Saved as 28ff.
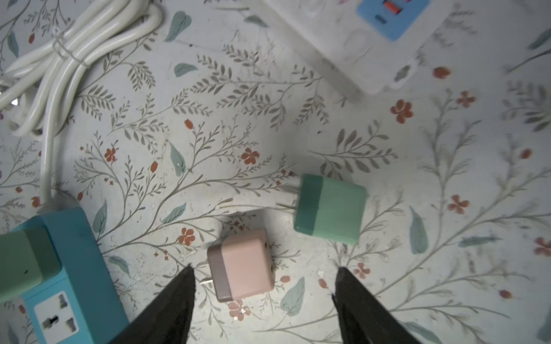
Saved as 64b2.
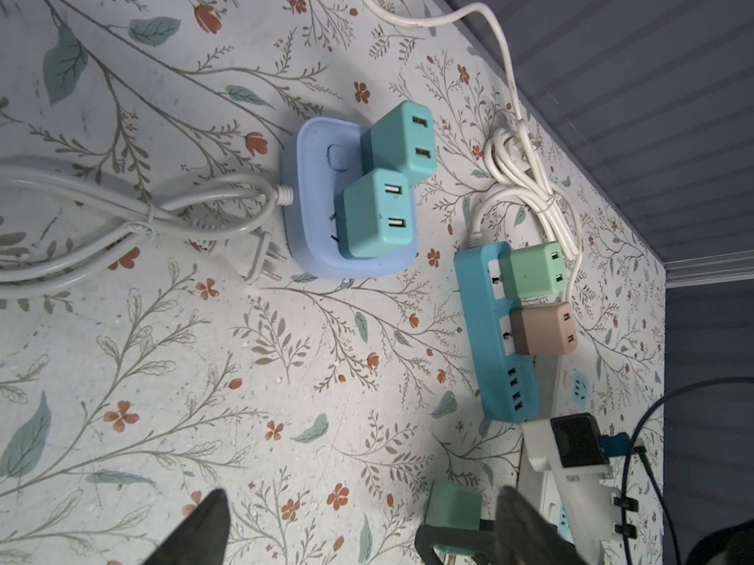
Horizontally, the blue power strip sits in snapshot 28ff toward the right.
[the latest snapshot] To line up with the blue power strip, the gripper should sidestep right.
